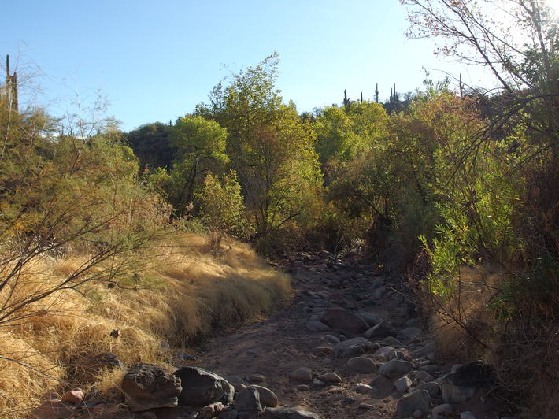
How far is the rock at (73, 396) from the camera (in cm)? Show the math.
Edges: (62, 396), (84, 396)
Physical size: about 20.9 cm
Size in the image = 84 - 62 = 22 px
Focal length: about 530 px
Depth = focal length * physical size / size in the image = 530 * 20.9 / 22 = 503.5 cm
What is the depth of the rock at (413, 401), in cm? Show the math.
Edges: (396, 404), (431, 403)
Physical size: about 35.2 cm
Size in the image = sqrt((431 - 396)^2 + (404 - 403)^2) = 35 px
Depth = focal length * physical size / size in the image = 530 * 35.2 / 35 = 533.0 cm
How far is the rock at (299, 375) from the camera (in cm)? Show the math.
Edges: (289, 375), (313, 375)
Physical size: about 28.6 cm
Size in the image = 313 - 289 = 24 px
Depth = focal length * physical size / size in the image = 530 * 28.6 / 24 = 631.6 cm
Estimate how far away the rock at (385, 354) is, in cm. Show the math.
Edges: (374, 354), (397, 350)
Physical size: about 32.0 cm
Size in the image = sqrt((397 - 374)^2 + (354 - 350)^2) = 23 px
Depth = focal length * physical size / size in the image = 530 * 32.0 / 23 = 737.4 cm
